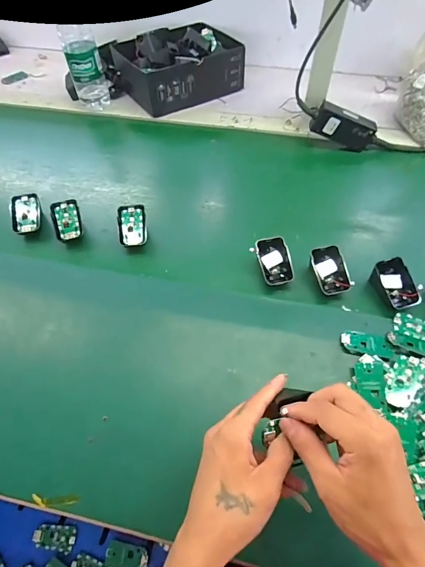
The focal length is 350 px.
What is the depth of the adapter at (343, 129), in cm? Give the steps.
Edge pixels: (316, 116), (373, 141)
Actual size ≈ 11.6 cm
Apparent size = √((373 − 316)² + (141 − 116)²) = 62 px
Depth = focal length × actual size ÷ apparent size = 350 × 11.6 ÷ 62 = 65.5 cm
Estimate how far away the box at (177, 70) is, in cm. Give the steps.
Edge pixels: (121, 86), (245, 47)
Actual size ≈ 29.3 cm
Apparent size = √((245 − 121)² + (86 − 47)²) = 130 px
Depth = focal length × actual size ÷ apparent size = 350 × 29.3 ÷ 130 = 78.9 cm
